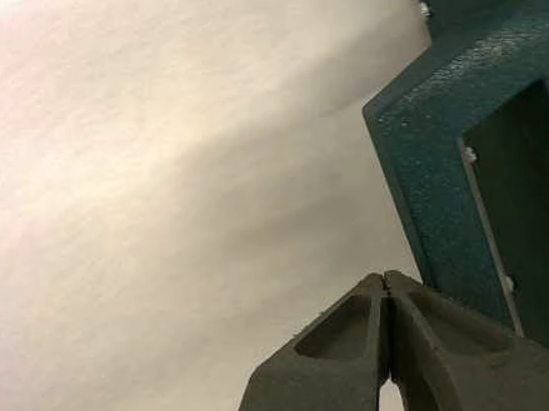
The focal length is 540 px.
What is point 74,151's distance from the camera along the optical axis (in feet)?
0.67

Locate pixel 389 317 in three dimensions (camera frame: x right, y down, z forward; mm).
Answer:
(26, 25, 119)

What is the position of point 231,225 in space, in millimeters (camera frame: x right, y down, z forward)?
(-15, 7, 210)

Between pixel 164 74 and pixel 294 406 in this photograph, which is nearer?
pixel 294 406

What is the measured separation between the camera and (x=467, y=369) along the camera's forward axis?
8.0cm

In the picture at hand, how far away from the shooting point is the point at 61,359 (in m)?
0.22

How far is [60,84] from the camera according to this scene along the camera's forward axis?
7.82 inches

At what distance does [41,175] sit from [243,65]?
8.2cm

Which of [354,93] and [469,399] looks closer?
[469,399]

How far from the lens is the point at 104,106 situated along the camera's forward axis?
0.657 ft

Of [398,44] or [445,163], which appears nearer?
[445,163]

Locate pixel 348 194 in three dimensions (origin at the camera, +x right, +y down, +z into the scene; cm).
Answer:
(2.9, -0.4, 20.8)

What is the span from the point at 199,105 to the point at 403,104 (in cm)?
10.4

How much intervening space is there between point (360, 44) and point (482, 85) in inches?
3.59

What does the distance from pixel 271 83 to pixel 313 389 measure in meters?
0.14

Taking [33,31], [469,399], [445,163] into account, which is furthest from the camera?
[33,31]

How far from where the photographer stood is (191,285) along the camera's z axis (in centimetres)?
21.5

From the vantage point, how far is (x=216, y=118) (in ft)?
0.66

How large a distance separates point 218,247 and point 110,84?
0.07 meters

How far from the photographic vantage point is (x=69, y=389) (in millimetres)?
224

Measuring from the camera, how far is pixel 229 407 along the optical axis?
0.23 metres

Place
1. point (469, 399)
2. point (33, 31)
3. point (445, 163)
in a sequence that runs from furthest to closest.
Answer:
point (33, 31) → point (445, 163) → point (469, 399)

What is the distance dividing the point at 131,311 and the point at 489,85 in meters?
0.16
